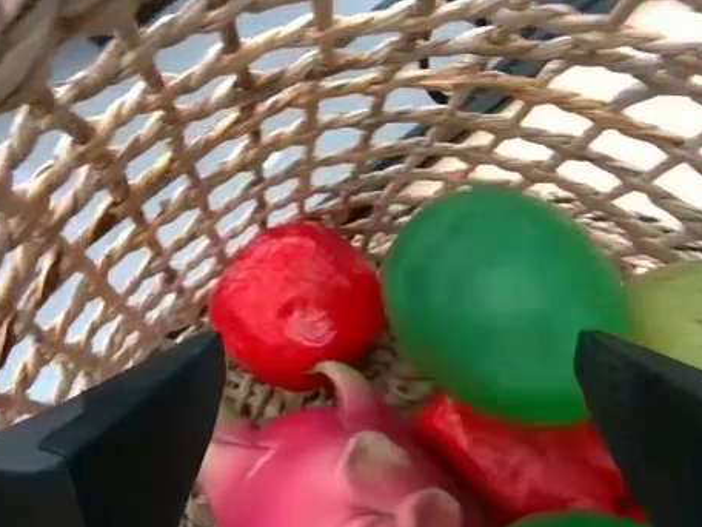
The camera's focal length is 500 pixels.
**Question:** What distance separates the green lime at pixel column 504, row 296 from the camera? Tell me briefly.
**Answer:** Depth: 14.5 centimetres.

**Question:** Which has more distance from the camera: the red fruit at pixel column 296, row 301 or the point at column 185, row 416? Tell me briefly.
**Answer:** The red fruit at pixel column 296, row 301, by depth.

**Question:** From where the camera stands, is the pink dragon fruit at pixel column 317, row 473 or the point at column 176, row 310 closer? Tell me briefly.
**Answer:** Pretty sure it's the pink dragon fruit at pixel column 317, row 473.

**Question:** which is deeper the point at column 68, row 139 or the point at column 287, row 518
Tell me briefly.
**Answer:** The point at column 287, row 518 is the farther one.

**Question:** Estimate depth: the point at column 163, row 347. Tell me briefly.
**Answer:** Around 26.0 centimetres.

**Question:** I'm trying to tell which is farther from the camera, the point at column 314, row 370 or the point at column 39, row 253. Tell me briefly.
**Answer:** the point at column 314, row 370

